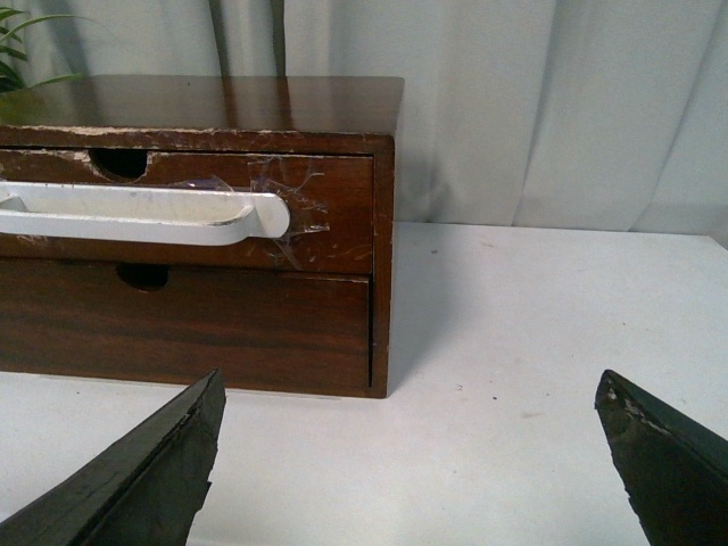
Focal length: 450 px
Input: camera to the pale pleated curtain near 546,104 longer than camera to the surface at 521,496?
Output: yes
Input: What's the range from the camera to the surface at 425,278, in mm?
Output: From the viewpoint of this photo, the surface at 425,278 is 541 mm away.
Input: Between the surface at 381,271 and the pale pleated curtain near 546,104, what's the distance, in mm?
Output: The distance from the surface at 381,271 to the pale pleated curtain near 546,104 is 400 mm.
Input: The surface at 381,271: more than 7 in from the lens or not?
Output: yes
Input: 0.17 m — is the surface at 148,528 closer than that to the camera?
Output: yes
